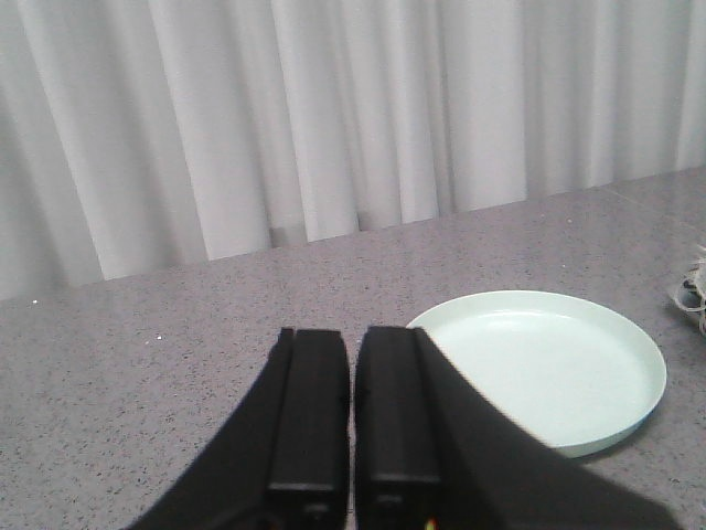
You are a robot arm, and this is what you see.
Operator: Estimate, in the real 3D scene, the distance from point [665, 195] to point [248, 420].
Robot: ~72.7 cm.
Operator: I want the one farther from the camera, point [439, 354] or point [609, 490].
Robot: Point [439, 354].
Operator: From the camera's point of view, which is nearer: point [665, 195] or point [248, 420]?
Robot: Point [248, 420].
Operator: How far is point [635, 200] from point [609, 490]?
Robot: ~69.7 cm.
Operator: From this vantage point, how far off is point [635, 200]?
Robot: ~67.8 cm.
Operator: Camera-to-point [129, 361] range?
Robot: ~49.4 cm.
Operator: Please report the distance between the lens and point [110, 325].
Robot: ~56.7 cm.
